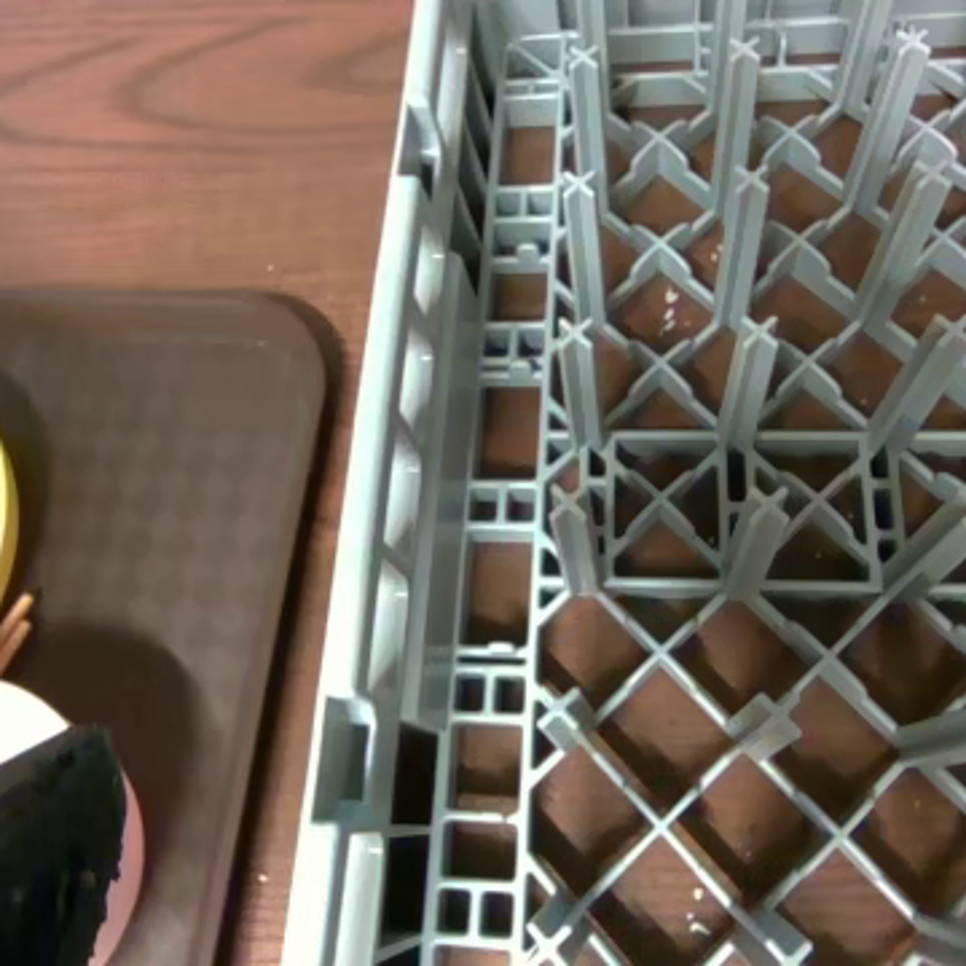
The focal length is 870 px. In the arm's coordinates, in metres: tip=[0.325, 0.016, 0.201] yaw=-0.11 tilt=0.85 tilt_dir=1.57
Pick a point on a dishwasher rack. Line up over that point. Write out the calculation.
Dishwasher rack: at (760, 538)
Going straight down, the gripper lands at: (614, 838)
Error right in the image ≈ 0.046 m
Error up in the image ≈ 0.077 m
Image right, in the arm's axes = (cos(yaw), sin(yaw)) = (cos(-0.11), sin(-0.11)) = (0.994, -0.110)
Image up, in the arm's axes = (-sin(yaw), cos(yaw)) = (0.110, 0.994)
Move = error right · image right + error up · image up = 0.046 · (0.994, -0.110) + 0.077 · (0.110, 0.994) = (0.054, 0.071) m
Goal = tip + move = (0.325, 0.016) + (0.054, 0.071) = (0.379, 0.087) m
Distance to move = √(0.054² + 0.071²) = 0.089 m
Lined up before the move (within 0.02 m)? 0.089 ≥ 0.02, so no
